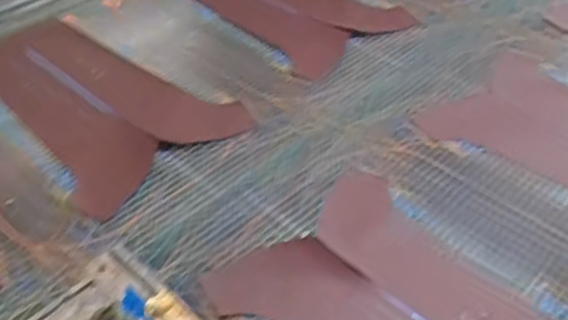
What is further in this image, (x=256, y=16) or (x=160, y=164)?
(x=256, y=16)

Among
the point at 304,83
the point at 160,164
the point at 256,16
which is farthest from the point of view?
the point at 256,16

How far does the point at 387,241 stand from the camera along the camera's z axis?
0.736 metres

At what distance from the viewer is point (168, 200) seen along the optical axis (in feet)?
2.633

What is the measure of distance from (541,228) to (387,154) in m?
0.208

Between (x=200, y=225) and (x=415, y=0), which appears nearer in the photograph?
(x=200, y=225)

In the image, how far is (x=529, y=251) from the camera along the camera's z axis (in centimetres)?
74.4

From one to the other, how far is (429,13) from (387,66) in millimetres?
171

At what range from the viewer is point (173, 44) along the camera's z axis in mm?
1081

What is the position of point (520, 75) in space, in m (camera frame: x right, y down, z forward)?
(0.350, -0.124, 0.983)

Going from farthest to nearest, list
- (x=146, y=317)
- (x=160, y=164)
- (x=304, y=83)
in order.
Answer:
(x=304, y=83), (x=160, y=164), (x=146, y=317)

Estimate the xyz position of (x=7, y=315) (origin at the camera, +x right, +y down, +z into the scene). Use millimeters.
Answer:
(-277, 155, 682)

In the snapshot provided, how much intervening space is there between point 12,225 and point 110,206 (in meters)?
0.111

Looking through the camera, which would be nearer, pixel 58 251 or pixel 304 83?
pixel 58 251

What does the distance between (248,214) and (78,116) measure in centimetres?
29.3

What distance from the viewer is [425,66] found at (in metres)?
1.009

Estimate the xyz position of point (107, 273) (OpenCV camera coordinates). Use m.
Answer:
(-0.159, 0.102, 0.611)

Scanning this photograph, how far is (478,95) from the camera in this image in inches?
37.76

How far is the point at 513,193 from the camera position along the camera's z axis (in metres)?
0.806

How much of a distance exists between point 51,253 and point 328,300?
310mm

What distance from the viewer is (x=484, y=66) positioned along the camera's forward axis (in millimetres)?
1006

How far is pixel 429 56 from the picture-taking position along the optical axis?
1022mm

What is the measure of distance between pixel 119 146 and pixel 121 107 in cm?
7.7
